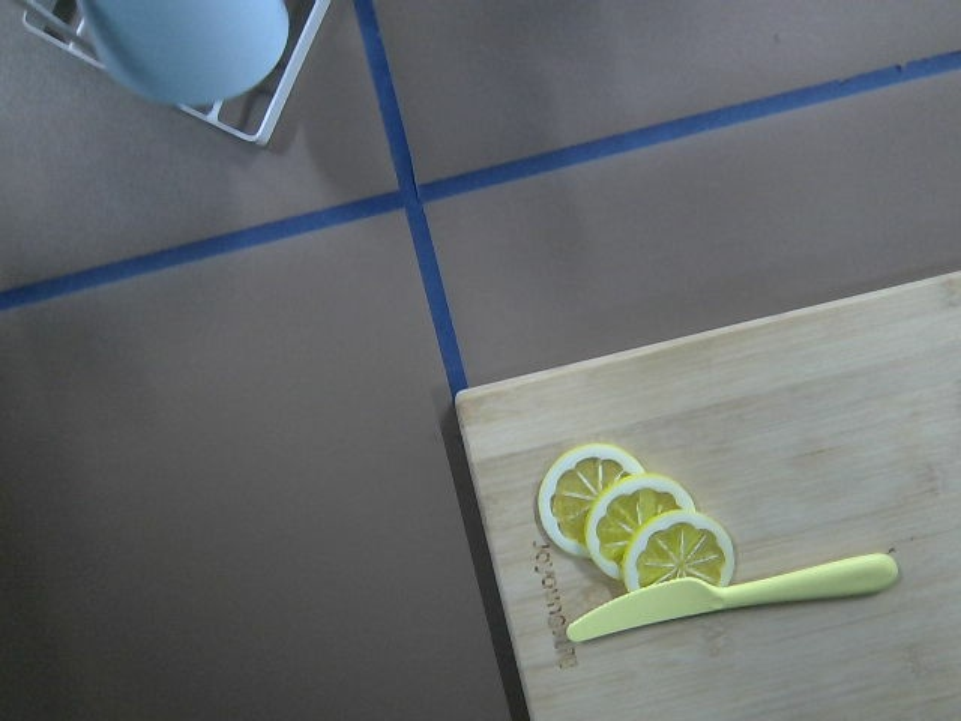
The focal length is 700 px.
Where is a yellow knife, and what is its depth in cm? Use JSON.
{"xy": [862, 574], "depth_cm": 37.1}
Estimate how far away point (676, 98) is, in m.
0.368
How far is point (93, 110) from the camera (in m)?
0.364
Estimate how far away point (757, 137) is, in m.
0.370
